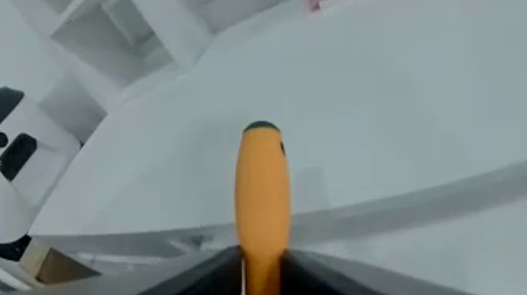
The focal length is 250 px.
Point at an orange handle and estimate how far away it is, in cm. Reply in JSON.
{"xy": [264, 184], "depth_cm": 12.2}
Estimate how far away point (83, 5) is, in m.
0.454
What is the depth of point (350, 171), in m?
0.173
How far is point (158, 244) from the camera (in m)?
0.250
